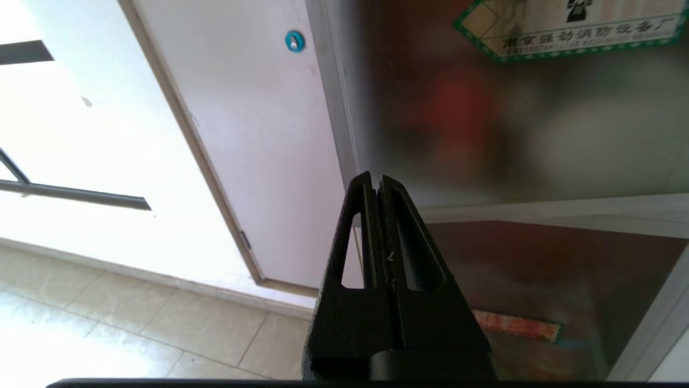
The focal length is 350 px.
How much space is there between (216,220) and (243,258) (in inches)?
8.34

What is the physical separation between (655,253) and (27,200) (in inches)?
102.77

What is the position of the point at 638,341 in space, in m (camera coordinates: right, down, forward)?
(0.656, 0.329, 0.767)

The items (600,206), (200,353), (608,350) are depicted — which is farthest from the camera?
(200,353)

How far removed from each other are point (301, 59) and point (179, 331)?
1.43m

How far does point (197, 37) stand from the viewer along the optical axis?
0.92 meters

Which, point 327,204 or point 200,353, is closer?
point 327,204

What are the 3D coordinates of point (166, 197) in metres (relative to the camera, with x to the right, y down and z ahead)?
(-0.704, 0.014, 1.386)

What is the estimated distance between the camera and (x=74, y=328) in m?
1.77

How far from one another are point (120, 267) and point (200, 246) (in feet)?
2.68

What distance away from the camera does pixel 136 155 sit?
1280mm

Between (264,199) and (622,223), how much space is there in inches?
39.22

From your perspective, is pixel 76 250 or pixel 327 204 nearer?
pixel 327 204

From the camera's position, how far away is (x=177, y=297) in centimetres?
181.8

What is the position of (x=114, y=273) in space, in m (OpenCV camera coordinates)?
(-1.342, 0.467, 2.042)

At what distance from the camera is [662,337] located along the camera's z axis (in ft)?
2.40

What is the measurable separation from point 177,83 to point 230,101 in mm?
179

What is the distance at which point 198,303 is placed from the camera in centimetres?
176.9

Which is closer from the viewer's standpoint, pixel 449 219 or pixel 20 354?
pixel 449 219

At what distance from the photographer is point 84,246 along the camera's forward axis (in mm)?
2005

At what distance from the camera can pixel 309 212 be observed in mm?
1196

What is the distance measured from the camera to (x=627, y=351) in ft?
2.61

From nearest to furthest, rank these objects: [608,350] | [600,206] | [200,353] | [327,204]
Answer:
[600,206] → [608,350] → [327,204] → [200,353]
